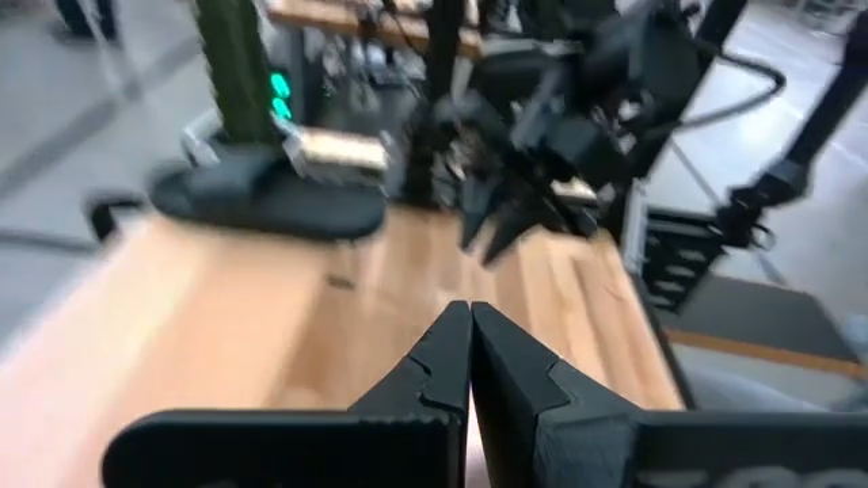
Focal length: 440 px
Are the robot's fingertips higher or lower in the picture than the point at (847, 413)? higher
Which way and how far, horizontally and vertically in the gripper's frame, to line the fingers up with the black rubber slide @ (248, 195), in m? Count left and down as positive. [0.202, 0.046]
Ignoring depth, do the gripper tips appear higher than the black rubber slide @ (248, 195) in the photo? no
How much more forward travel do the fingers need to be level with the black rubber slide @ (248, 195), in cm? 33.8
